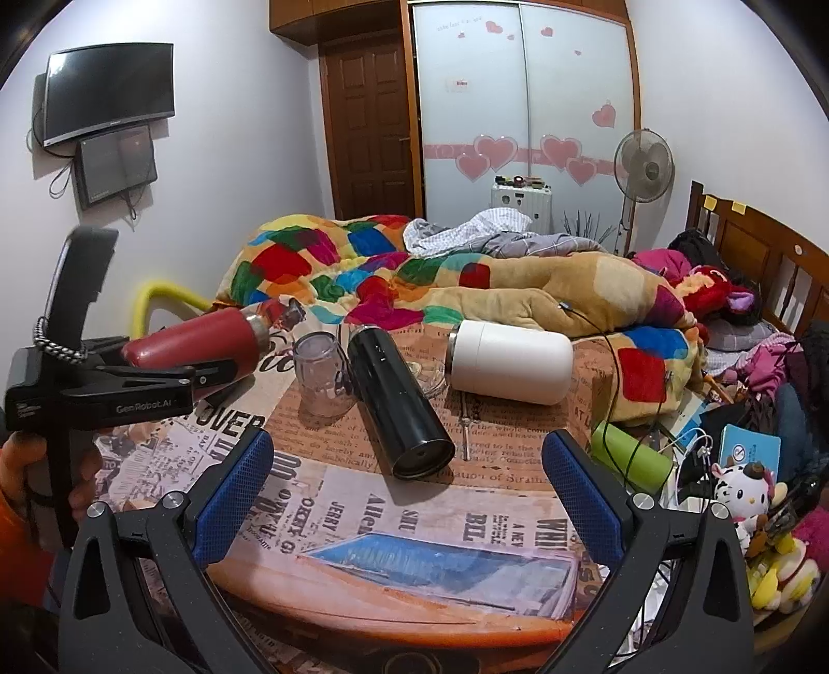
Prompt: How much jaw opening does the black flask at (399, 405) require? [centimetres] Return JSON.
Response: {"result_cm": 6.3}

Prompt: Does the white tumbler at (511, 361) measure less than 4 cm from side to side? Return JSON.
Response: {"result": false}

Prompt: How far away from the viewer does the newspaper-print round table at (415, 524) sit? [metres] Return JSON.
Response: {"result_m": 0.262}

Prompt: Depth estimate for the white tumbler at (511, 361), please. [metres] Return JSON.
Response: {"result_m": 0.325}

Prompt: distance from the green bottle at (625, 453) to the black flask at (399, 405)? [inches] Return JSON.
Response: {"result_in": 15.5}

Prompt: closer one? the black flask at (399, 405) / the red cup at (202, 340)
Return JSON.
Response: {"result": "red cup"}

